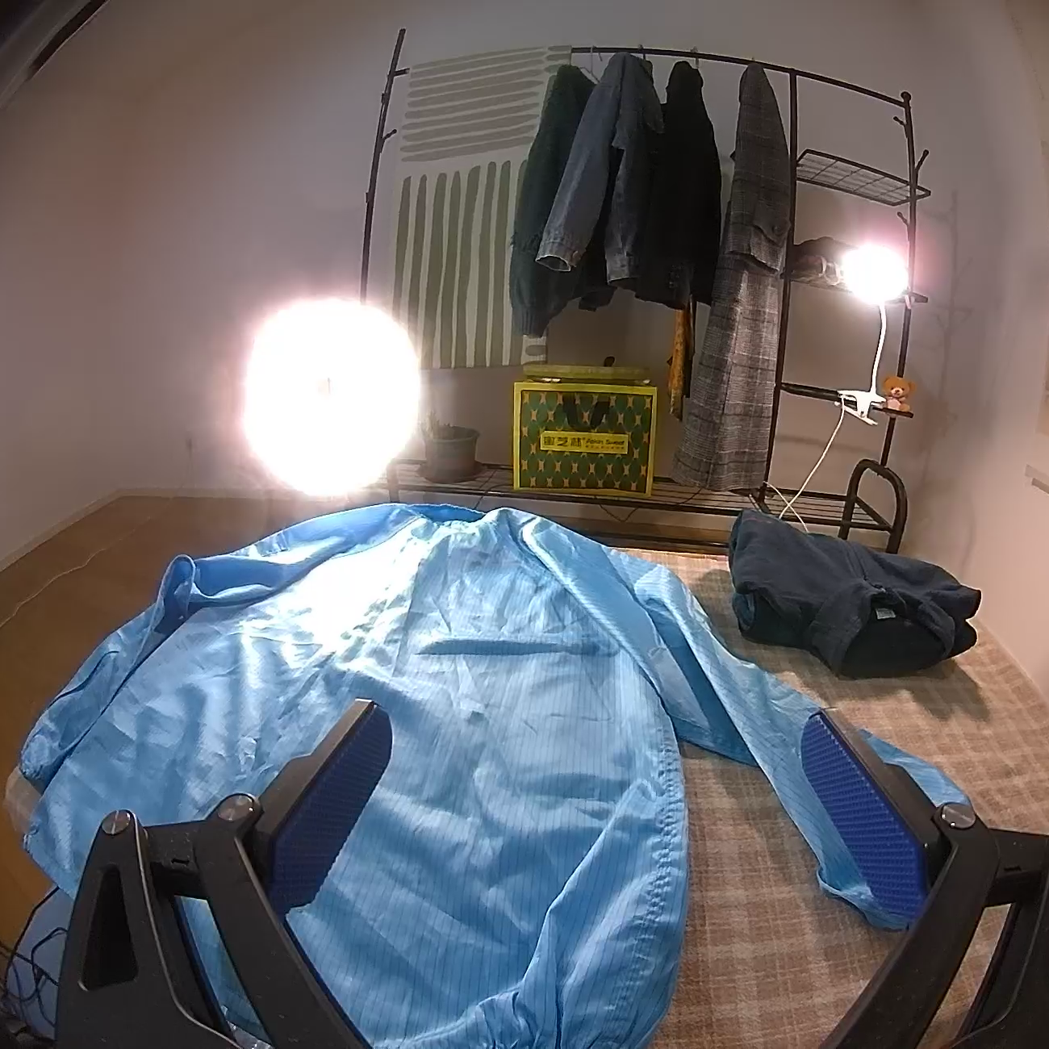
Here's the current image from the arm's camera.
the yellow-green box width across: 34.5 cm
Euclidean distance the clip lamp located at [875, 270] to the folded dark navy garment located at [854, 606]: 75.2 cm
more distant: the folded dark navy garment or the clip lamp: the clip lamp
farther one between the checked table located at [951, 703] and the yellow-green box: the yellow-green box
